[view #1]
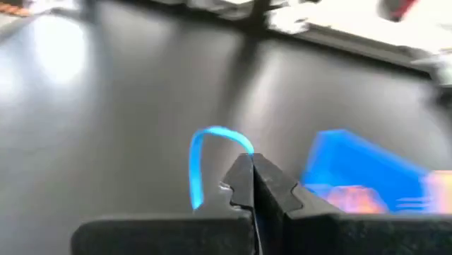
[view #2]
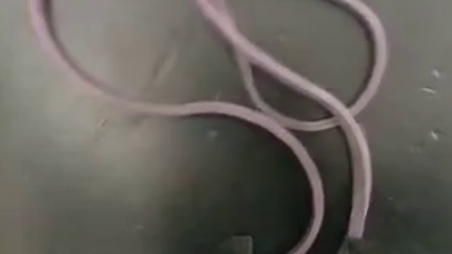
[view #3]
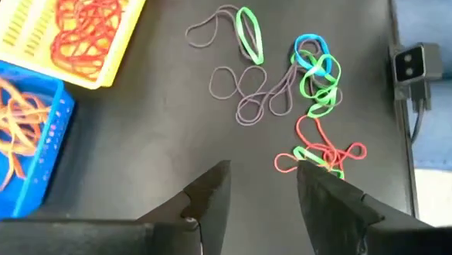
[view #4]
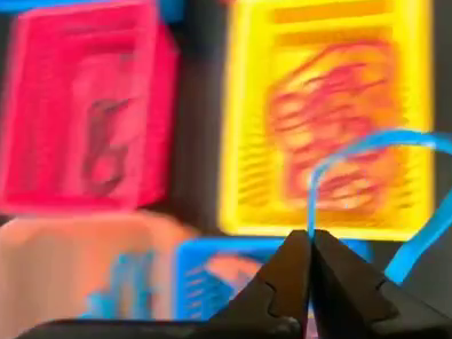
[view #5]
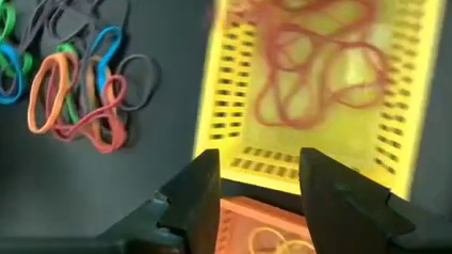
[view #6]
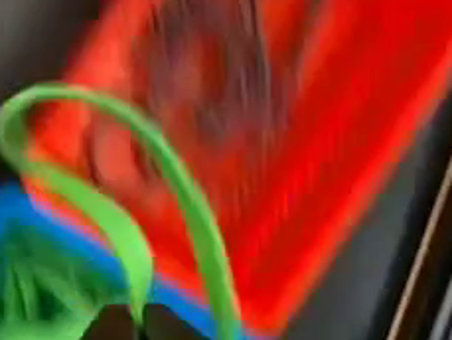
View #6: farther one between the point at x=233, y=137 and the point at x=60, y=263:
The point at x=233, y=137.
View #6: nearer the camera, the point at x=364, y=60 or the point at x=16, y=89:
The point at x=16, y=89.
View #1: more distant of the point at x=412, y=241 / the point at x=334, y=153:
The point at x=334, y=153.
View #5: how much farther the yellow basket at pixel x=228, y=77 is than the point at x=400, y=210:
15.0 centimetres.
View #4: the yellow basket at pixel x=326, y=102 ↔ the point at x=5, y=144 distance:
23.6 centimetres.
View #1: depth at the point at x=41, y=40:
34.7 centimetres.
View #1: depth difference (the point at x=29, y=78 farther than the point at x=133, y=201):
7.2 centimetres.
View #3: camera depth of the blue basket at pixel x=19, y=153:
27.4 centimetres.
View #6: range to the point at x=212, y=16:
26.6 centimetres.
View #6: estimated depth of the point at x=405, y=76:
26.8 centimetres.
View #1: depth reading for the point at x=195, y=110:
30.7 centimetres.
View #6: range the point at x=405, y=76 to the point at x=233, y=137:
6.7 centimetres.
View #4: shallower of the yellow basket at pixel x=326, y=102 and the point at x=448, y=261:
The point at x=448, y=261.
